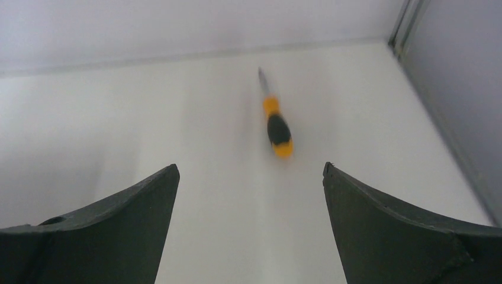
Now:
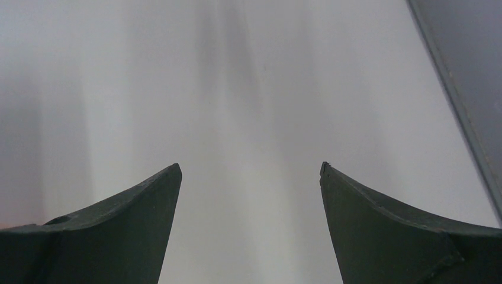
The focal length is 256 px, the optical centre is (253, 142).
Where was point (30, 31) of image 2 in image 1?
[110, 111]
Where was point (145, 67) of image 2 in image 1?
[191, 145]
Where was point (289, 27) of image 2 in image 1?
[316, 122]
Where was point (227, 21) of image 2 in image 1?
[263, 113]
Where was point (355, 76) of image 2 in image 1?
[377, 168]
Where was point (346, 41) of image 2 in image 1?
[368, 137]
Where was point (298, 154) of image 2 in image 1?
[320, 238]
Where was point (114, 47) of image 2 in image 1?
[169, 127]
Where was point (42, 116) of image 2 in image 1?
[100, 177]
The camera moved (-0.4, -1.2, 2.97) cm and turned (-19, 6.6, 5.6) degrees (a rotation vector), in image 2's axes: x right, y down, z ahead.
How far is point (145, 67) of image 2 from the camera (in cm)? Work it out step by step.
In image 1: (191, 145)
Lens distortion: small
Corrected for the turn = (191, 145) rotated by (19, -6.6, -5.6) degrees = (151, 64)
Shift in x = 151 - 145 = 6 px, too small to triangulate
Estimated depth: about 32.5 cm
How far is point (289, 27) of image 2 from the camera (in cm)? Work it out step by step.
In image 1: (316, 122)
Lens distortion: small
Corrected for the turn = (316, 122) rotated by (19, -6.6, -5.6) degrees = (283, 27)
Shift in x = 283 - 289 = -6 px, too small to triangulate
Estimated depth: about 33.9 cm
